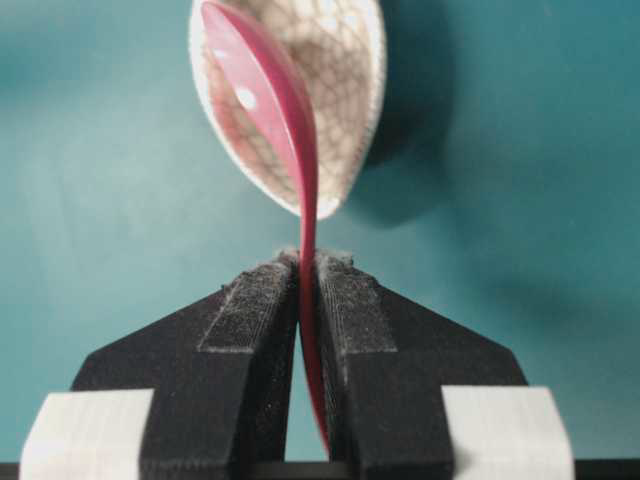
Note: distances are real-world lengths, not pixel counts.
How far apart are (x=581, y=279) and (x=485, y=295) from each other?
0.029 meters

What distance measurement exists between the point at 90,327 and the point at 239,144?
10.5 centimetres

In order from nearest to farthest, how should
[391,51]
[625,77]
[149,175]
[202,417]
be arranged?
[202,417]
[625,77]
[391,51]
[149,175]

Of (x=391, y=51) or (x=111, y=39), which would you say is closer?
(x=391, y=51)

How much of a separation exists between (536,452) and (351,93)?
0.512 ft

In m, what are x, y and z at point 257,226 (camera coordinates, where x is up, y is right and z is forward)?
(0.009, -0.021, 0.237)

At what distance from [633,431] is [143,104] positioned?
20.6cm

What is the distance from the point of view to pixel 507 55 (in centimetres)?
20.5

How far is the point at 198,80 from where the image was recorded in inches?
8.50

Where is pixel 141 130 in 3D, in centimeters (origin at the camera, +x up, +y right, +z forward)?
(4.7, -6.8, 25.6)

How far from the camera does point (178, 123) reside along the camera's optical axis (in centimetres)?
25.0

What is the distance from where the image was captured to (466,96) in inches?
8.24

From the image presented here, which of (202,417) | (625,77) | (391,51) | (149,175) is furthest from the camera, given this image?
(149,175)

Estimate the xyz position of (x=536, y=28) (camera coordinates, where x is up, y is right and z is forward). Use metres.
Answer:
(0.069, 0.069, 0.201)

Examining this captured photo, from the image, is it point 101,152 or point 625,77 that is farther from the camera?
point 101,152

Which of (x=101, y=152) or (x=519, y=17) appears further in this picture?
(x=101, y=152)

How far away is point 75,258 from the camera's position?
0.268 m

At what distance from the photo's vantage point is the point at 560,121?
199mm

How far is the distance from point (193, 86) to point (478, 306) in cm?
13.3

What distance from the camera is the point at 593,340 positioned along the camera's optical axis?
0.196 metres

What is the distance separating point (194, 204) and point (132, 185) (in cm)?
3.0

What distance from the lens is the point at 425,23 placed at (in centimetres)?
21.4

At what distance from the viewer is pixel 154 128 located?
0.831 ft
